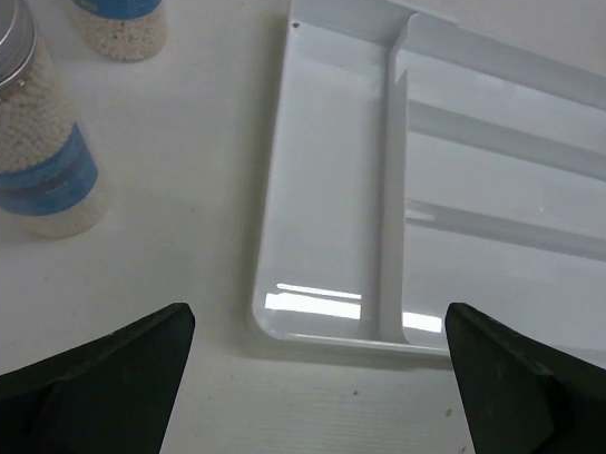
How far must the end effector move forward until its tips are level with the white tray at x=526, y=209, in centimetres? 18.9
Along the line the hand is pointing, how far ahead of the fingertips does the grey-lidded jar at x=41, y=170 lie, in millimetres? 71
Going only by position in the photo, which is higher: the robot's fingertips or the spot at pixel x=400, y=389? the robot's fingertips
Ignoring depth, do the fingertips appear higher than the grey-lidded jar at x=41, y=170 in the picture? no
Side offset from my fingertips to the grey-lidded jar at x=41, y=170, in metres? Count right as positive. -0.124
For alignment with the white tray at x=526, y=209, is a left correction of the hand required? no
